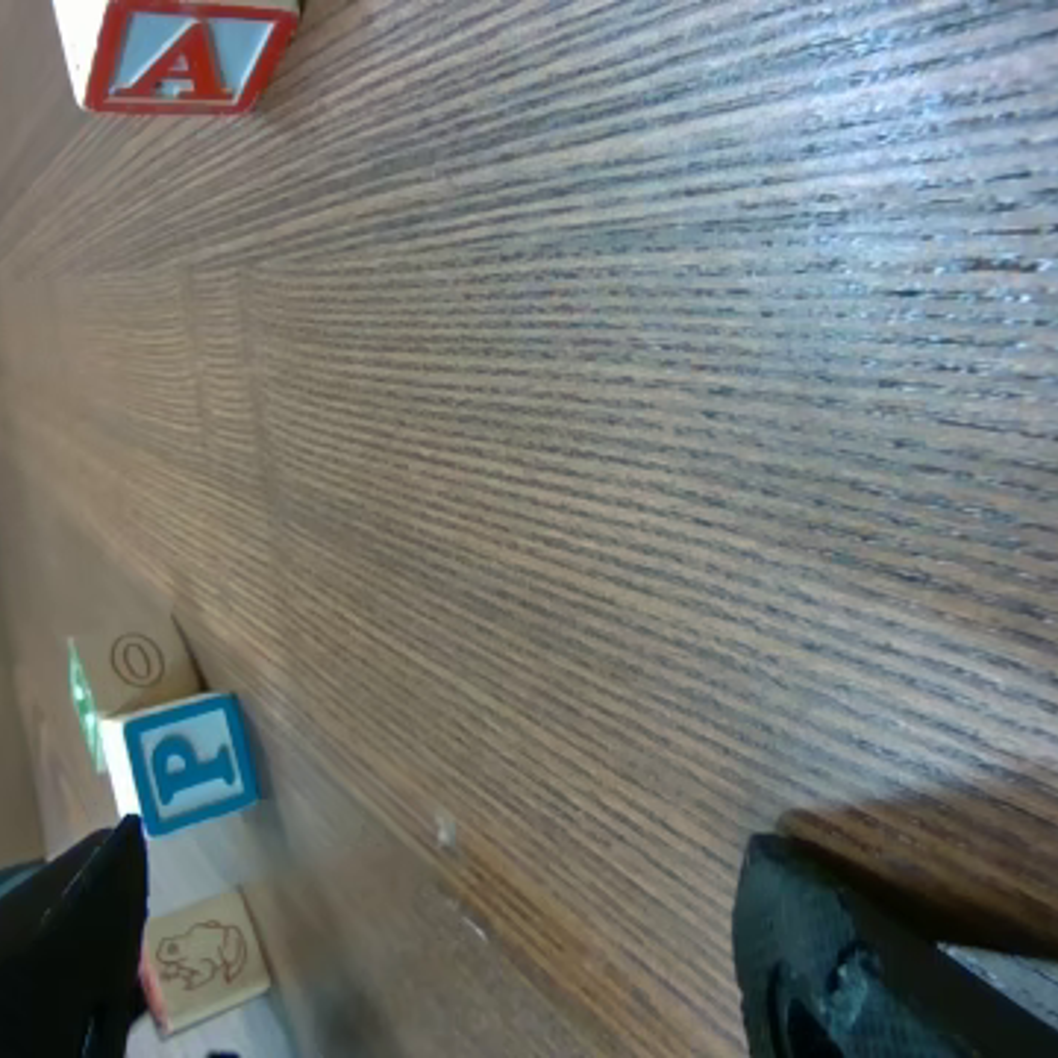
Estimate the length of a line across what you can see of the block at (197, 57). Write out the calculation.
Actual span ≈ 3.2 cm
Endpoints: (66, 57), (277, 57)
Span in pixels = 277 - 66 = 211 px
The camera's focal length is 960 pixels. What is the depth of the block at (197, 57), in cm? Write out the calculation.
Distance = focal length · actual span / span in pixels = 960 · 3.2 / 211 = 14.6 cm
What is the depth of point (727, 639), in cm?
9.3
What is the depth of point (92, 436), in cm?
32.8
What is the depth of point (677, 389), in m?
0.093
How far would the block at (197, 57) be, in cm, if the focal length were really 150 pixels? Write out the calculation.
Distance = focal length · actual span / span in pixels = 150 · 3.2 / 211 = 2.3 cm
